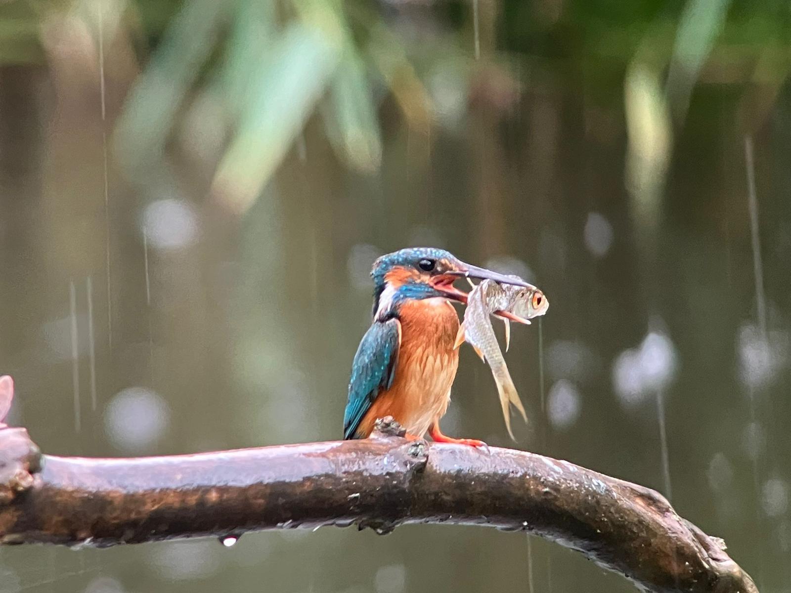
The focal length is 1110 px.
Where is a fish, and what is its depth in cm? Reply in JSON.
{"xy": [486, 336], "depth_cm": 50.3}
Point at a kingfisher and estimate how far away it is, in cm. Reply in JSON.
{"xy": [411, 344], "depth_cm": 53.9}
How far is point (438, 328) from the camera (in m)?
0.539
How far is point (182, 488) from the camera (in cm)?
42.2
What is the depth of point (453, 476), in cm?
46.1
